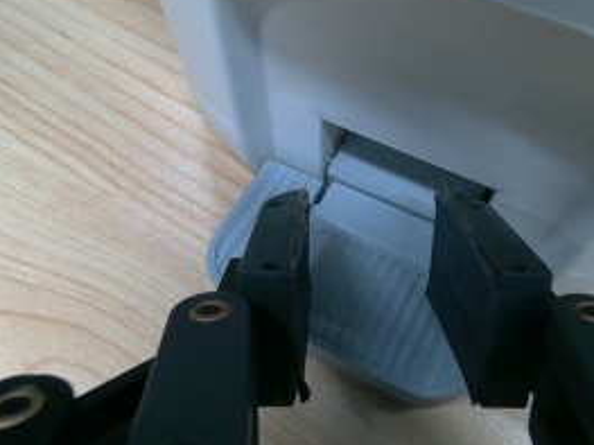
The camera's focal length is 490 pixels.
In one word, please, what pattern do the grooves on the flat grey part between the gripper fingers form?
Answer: Stripes
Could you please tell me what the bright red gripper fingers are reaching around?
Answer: The gripper fingers are black rather than red, and they are on either side of a grey ridged pedal-like part.
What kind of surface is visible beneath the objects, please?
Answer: It is a light surface with a wood-grain look.
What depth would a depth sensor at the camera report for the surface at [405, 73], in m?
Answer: around 0.081 m
